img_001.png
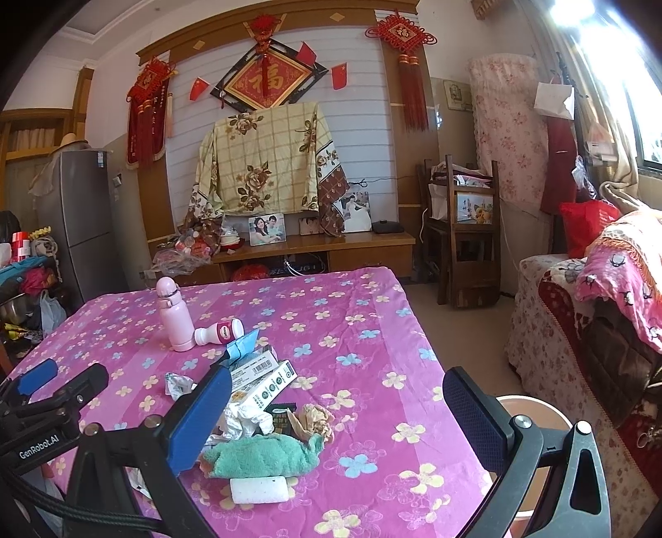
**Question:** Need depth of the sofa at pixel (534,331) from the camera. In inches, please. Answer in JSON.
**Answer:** {"value_in": 27.5}

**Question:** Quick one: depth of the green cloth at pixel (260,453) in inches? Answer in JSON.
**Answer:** {"value_in": 8.5}

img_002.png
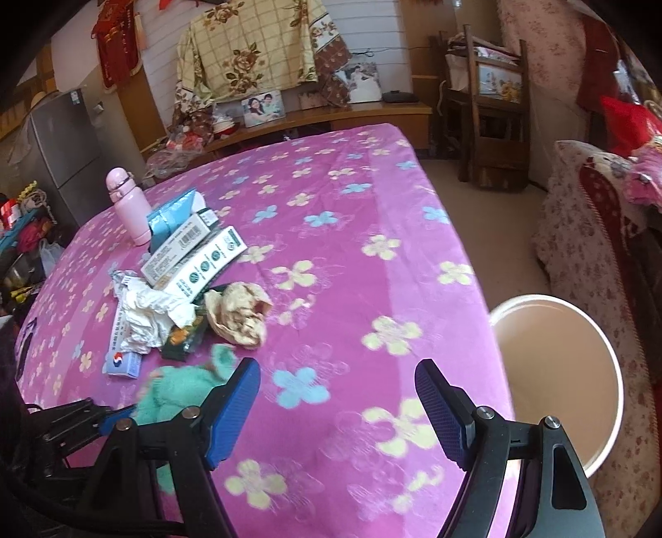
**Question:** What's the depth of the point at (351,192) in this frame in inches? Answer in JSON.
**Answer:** {"value_in": 13.9}

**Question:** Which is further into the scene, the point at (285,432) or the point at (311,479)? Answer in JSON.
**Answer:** {"value": "point at (285,432)"}

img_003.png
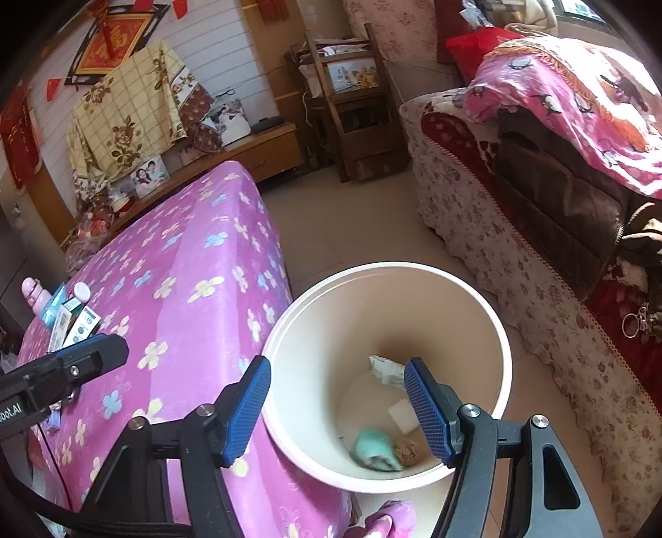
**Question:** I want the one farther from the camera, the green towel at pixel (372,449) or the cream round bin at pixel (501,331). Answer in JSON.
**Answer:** {"value": "green towel"}

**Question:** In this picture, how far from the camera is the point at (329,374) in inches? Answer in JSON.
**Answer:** {"value_in": 16.0}

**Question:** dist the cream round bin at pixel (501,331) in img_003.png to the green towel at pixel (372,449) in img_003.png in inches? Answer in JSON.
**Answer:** {"value_in": 9.9}

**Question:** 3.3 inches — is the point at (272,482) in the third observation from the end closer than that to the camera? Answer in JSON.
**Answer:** {"value": false}

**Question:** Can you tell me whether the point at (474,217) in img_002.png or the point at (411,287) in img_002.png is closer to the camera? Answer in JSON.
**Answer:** {"value": "point at (411,287) in img_002.png"}

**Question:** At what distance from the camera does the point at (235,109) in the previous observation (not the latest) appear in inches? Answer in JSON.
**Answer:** {"value_in": 48.1}

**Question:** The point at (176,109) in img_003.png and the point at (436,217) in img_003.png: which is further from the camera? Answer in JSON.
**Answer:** {"value": "point at (176,109) in img_003.png"}

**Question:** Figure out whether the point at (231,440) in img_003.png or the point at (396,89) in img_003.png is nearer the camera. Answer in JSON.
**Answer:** {"value": "point at (231,440) in img_003.png"}

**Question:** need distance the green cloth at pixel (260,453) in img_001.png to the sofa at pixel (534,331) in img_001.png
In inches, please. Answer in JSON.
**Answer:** {"value_in": 36.5}

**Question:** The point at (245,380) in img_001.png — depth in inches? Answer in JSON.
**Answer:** {"value_in": 13.4}

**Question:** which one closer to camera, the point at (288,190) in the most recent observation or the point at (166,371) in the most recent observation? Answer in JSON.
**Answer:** {"value": "point at (166,371) in the most recent observation"}

